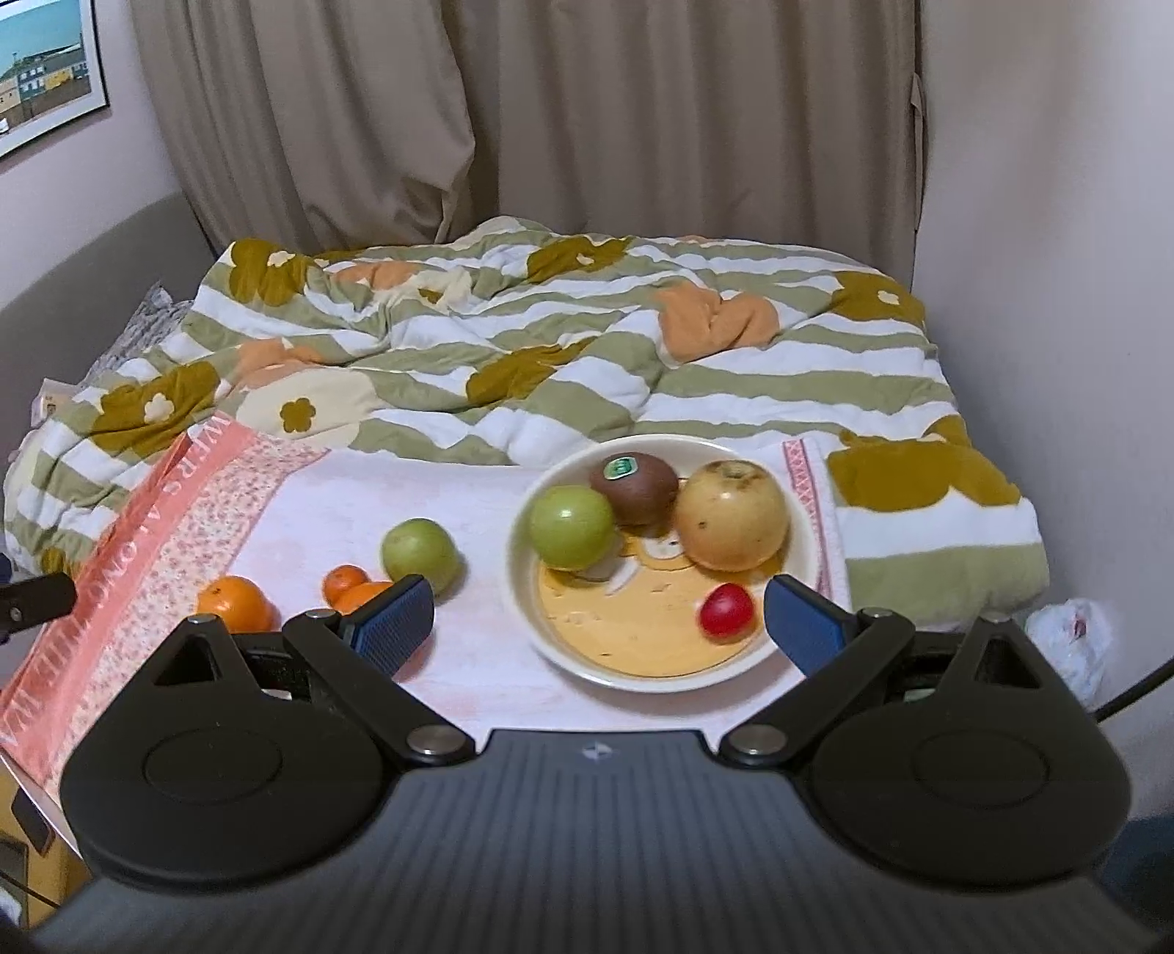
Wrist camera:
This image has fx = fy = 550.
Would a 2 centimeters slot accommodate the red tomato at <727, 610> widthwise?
no
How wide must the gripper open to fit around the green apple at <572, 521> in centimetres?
5.4
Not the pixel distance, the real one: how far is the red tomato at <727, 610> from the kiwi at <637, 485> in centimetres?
10.3
